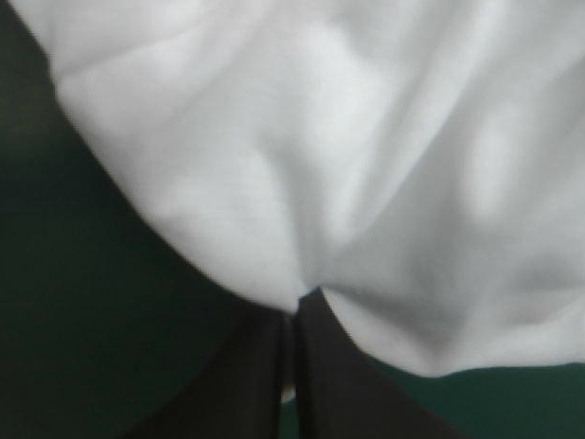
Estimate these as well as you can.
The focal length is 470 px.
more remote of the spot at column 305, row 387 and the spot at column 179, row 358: the spot at column 179, row 358
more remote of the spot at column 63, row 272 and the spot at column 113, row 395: the spot at column 113, row 395
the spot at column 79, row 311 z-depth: 121 millimetres
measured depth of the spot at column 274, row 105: 111 millimetres
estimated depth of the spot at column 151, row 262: 117 millimetres
